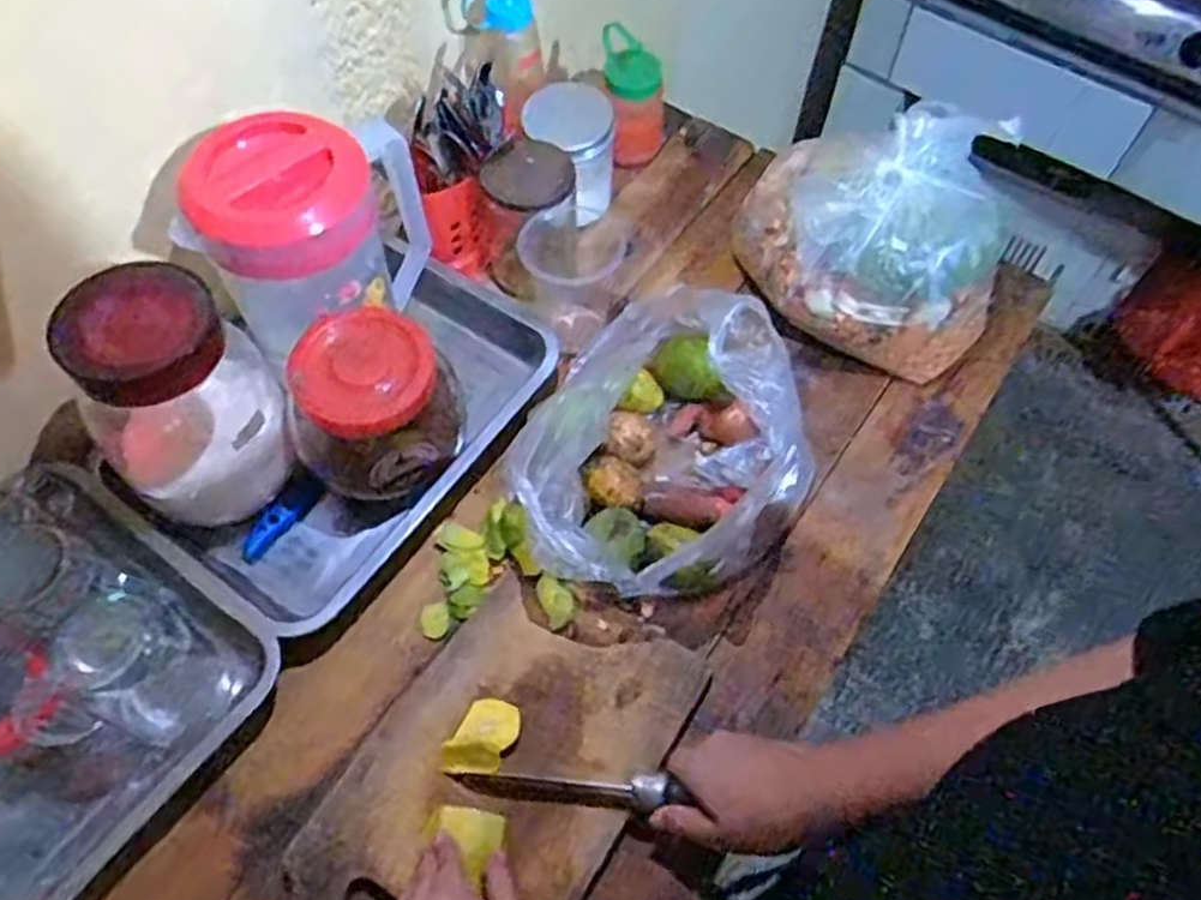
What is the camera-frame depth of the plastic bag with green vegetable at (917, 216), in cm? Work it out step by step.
Opposite edges: (788, 220), (1004, 220)
Physical size parallel to the image plane ~ 18.4 cm
Apparent size = 1004 - 788 = 216 px
Focal length ~ 880 px
Depth = focal length * physical size / apparent size = 880 * 18.4 / 216 = 75.0 cm
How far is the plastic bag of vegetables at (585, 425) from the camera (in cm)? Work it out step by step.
Opposite edges: (670, 289), (670, 598)
Physical size parallel to the image plane ~ 24.3 cm
Apparent size = 598 - 289 = 309 px
Depth = focal length * physical size / apparent size = 880 * 24.3 / 309 = 69.2 cm
